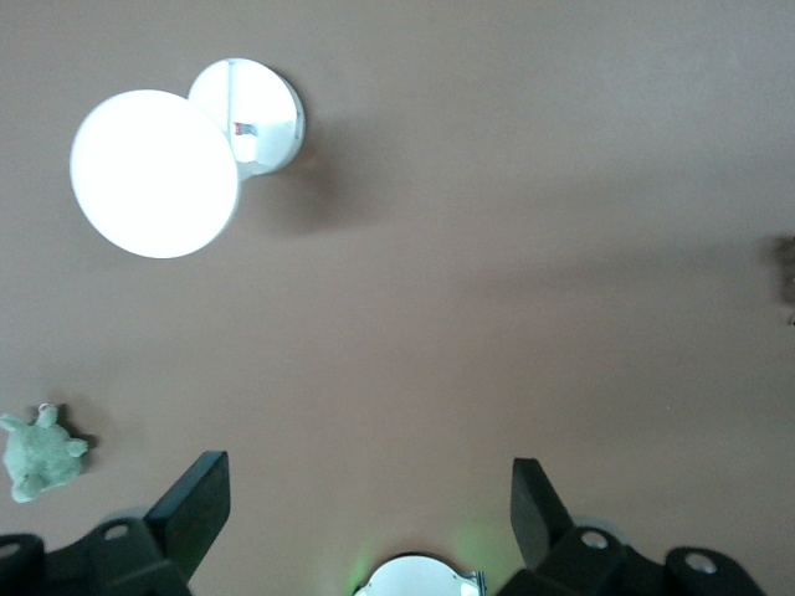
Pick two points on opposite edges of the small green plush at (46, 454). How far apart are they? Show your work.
Actual size ≈ 10.4 cm
Endpoints: (36, 413), (54, 487)
Size in pixels = √((54 − 36)² + (487 − 413)²) = 76 px
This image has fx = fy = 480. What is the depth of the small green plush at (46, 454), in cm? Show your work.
Depth = focal length × actual size ÷ size in pixels = 480 × 10.4 ÷ 76 = 65.7 cm
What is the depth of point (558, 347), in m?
0.608
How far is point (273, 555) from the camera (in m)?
0.716
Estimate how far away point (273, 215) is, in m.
0.571
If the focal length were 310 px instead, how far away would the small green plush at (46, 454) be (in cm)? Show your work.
Depth = focal length × actual size ÷ size in pixels = 310 × 10.4 ÷ 76 = 42.4 cm
